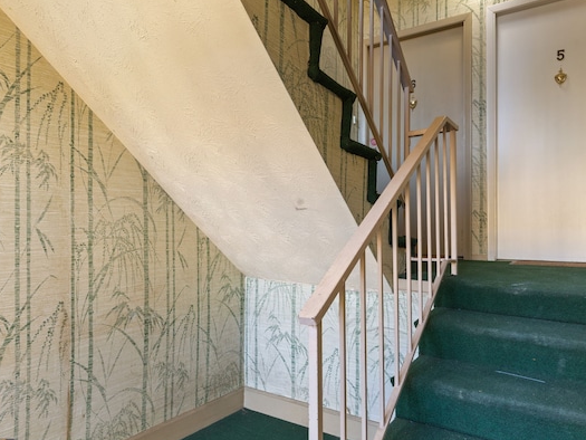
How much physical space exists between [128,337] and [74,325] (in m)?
0.28

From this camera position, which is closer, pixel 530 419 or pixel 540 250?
pixel 530 419

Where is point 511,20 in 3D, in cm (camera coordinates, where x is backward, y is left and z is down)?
(-274, -155, -141)

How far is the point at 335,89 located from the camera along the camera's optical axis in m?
1.52

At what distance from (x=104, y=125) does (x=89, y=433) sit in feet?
4.55

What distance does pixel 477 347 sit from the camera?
1.56 metres

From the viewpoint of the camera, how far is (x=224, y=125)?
1.49 meters

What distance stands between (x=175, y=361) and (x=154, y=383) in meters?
0.15

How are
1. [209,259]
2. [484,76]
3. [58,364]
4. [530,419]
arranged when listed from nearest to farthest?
1. [530,419]
2. [58,364]
3. [209,259]
4. [484,76]

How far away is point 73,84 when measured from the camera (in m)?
1.65

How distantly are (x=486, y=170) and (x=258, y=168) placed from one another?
195 centimetres

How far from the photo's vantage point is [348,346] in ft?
7.36

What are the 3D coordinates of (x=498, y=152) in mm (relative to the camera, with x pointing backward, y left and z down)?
(-2763, -1474, -484)

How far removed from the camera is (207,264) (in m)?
2.29

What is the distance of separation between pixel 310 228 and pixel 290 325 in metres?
0.88

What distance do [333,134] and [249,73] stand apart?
0.41m

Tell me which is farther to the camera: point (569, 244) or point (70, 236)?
point (569, 244)

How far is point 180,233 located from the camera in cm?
213

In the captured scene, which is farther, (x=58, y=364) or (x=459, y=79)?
(x=459, y=79)

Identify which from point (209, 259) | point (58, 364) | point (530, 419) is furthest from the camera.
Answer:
point (209, 259)

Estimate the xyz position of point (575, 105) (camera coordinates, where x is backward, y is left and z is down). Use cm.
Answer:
(-253, -186, -75)

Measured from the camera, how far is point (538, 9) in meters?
2.65

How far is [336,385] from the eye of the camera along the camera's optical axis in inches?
88.7
